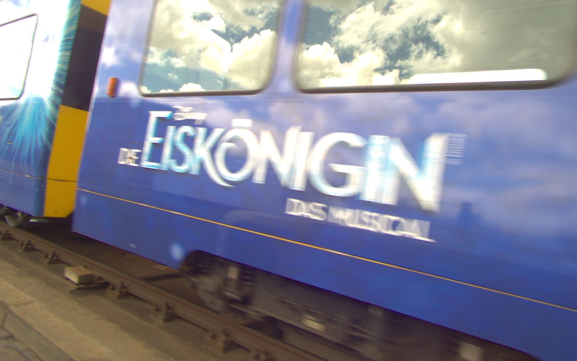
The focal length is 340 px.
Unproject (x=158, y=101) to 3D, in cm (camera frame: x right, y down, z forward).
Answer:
(-110, -65, 297)

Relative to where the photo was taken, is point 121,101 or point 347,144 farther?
point 121,101

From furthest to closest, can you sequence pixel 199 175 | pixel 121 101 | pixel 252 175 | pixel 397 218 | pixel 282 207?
pixel 121 101
pixel 199 175
pixel 252 175
pixel 282 207
pixel 397 218

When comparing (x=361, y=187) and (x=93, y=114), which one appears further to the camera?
(x=93, y=114)

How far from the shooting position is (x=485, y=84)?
62.7 inches

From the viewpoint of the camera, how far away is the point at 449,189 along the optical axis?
1645mm

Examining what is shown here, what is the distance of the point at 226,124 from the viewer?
251 centimetres

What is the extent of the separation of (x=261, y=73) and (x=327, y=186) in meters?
0.95

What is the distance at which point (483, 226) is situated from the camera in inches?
57.9

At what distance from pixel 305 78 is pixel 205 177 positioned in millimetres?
1014

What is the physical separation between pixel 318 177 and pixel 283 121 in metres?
0.47

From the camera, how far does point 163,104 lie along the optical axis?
2.93 m

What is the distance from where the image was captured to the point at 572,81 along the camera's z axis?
142cm

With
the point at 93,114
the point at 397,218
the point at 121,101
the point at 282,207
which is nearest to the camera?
the point at 397,218

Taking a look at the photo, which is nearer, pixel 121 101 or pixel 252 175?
pixel 252 175

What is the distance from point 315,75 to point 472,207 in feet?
3.80

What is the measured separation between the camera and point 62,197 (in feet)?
12.2

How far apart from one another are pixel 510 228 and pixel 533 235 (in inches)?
3.5

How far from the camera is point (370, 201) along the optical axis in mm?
1866

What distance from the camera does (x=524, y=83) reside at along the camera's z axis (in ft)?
4.99

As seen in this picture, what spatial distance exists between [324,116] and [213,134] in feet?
3.03

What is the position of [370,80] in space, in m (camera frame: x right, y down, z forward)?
(0.47, -0.54, 1.91)

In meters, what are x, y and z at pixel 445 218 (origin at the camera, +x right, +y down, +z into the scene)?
(0.75, 0.17, 1.58)
